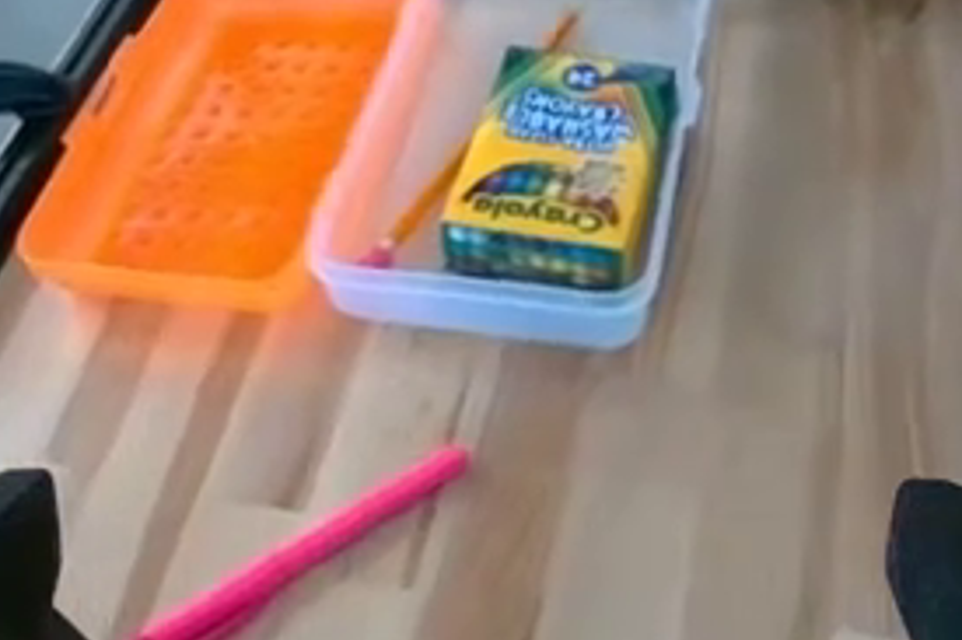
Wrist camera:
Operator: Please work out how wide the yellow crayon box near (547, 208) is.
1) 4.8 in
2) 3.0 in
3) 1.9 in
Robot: 2)
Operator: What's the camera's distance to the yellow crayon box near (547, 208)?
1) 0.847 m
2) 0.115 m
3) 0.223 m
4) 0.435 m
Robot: 4)
